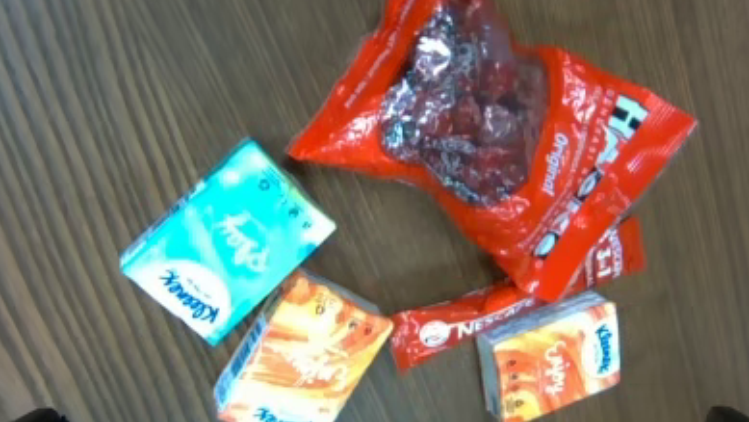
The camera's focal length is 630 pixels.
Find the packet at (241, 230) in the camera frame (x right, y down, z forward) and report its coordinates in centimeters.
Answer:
[-5.9, 0.3, 25.3]
